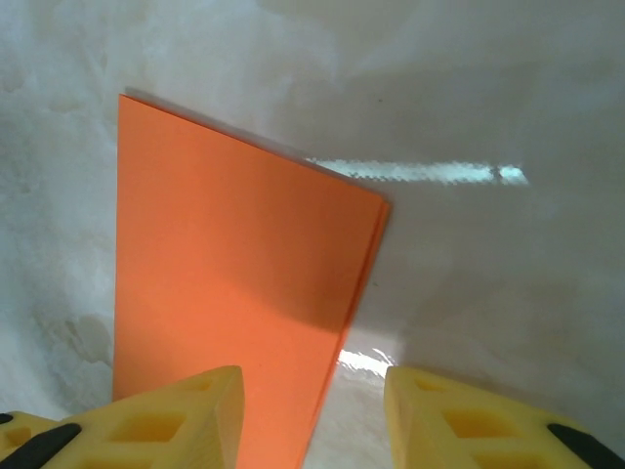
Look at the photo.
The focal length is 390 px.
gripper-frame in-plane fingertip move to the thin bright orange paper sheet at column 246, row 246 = 2 centimetres left, 2 centimetres up
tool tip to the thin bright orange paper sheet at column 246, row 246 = 4 centimetres
